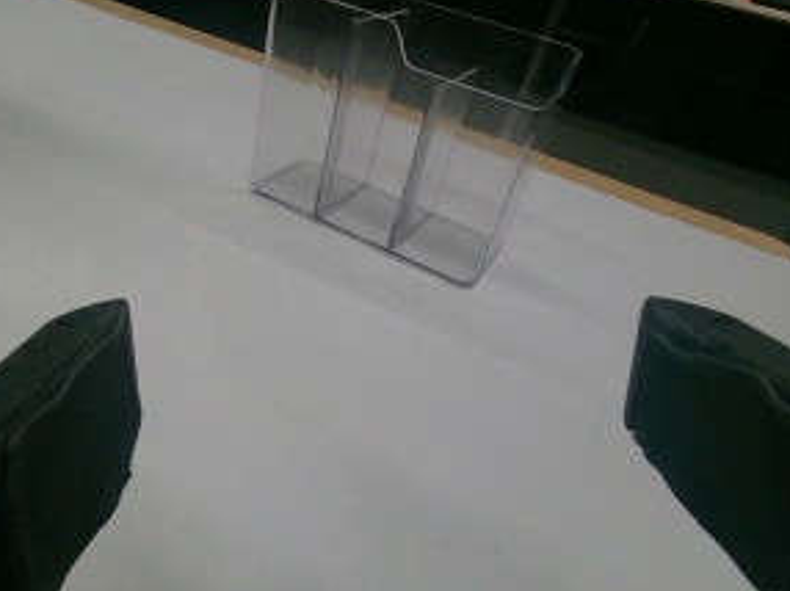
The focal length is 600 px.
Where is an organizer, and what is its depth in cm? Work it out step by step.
Pixel: (412, 89)
Endpoints: (266, 61), (524, 168)
Apparent size = √((524 - 266)² + (168 - 61)²) = 279 px
Real size ≈ 12.5 cm
Depth = focal length · real size / apparent size = 600 · 12.5 / 279 = 26.9 cm
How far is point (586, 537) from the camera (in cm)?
18.1
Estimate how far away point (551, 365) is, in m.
0.246
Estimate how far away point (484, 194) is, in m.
0.253
